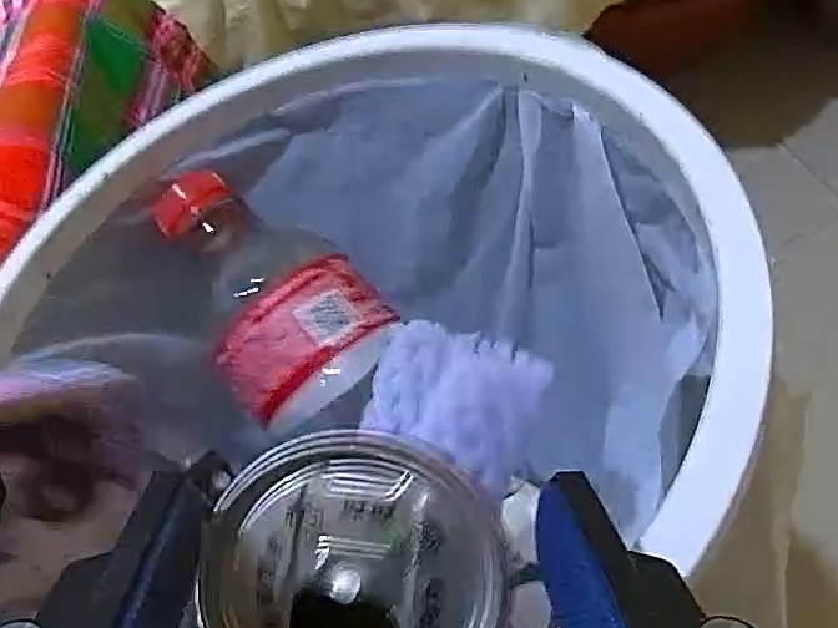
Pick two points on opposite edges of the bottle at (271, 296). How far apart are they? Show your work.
Actual size ≈ 5.3 cm
Endpoints: (213, 348), (330, 244)
Apparent size = √((330 - 213)² + (348 - 244)²) = 157 px
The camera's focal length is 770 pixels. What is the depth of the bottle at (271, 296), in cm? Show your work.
Distance = focal length · actual size / apparent size = 770 · 5.3 / 157 = 26.0 cm
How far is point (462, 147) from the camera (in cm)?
26.3
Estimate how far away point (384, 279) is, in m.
0.30
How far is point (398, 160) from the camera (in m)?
0.28
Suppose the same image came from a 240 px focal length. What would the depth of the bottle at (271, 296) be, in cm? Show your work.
Distance = focal length · actual size / apparent size = 240 · 5.3 / 157 = 8.1 cm
